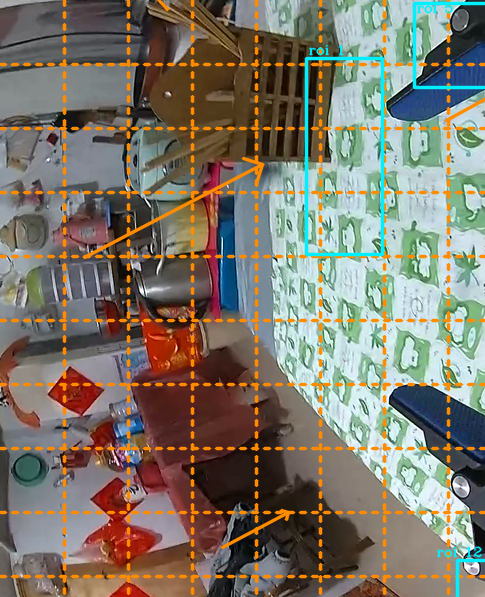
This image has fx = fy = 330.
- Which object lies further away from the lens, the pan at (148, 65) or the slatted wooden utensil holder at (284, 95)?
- The pan.
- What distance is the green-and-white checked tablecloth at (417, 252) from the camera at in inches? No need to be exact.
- 9 inches.
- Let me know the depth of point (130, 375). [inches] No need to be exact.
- 89 inches.
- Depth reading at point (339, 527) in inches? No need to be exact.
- 59 inches.
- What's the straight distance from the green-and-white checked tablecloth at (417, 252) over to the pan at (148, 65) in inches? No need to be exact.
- 27 inches.
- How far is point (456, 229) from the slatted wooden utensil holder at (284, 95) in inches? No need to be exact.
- 9 inches.
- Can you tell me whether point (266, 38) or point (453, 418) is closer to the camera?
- Point (453, 418).
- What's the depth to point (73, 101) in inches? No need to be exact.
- 63 inches.
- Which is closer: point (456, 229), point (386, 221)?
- Point (456, 229).
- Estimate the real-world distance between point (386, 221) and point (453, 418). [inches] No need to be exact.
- 9 inches.
